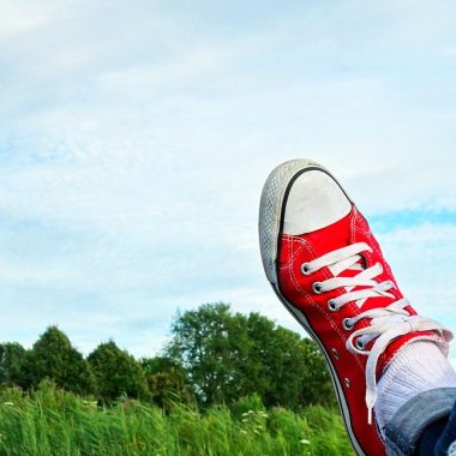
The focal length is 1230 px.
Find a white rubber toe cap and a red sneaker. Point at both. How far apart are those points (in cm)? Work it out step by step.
White rubber toe cap: at (298, 207), depth ≈ 97.5 cm
Red sneaker: at (336, 288), depth ≈ 92.3 cm
Offset across the image ≈ 7.0 cm
Depth offset = 97.5 - 92.3 = 5.2 cm
Distance = √(offset across the image² + depth offset²) = √(7.0² + 5.2²) = 8.7 cm
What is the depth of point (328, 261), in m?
0.942
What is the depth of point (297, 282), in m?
0.944
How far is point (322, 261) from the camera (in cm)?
94.2
